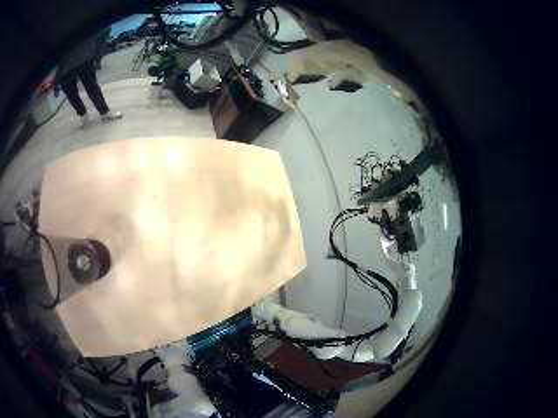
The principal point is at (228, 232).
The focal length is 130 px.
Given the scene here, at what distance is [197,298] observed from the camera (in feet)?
1.368

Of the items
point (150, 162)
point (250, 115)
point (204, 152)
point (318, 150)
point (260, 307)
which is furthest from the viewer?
point (250, 115)

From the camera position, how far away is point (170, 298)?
0.374 m

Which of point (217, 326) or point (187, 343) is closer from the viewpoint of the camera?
point (187, 343)

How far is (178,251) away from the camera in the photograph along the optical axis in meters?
0.406

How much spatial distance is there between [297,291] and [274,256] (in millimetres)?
1108

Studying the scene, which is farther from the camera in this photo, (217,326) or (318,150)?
(318,150)

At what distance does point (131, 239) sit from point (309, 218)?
1.307 metres

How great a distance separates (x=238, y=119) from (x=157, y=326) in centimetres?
161.3

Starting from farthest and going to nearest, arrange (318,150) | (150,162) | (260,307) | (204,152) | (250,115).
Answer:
(250,115) > (318,150) > (260,307) > (204,152) > (150,162)

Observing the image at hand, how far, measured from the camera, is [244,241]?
533mm

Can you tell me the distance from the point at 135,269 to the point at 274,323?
0.580 metres

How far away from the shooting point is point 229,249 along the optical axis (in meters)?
0.495

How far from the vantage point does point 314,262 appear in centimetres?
111.4

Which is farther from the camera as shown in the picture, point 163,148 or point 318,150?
point 318,150

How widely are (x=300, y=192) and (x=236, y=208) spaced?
3.022 ft

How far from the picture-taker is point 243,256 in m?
0.521

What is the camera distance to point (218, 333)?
490mm

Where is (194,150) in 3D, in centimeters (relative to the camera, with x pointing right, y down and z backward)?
(-13.3, -32.5, -46.1)

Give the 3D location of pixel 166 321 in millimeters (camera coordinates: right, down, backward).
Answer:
(-204, 301, -356)

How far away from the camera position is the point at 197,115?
129.2 cm

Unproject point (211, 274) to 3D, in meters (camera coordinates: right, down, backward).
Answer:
(-0.056, 0.153, -0.451)

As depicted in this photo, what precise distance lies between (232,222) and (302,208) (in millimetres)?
954
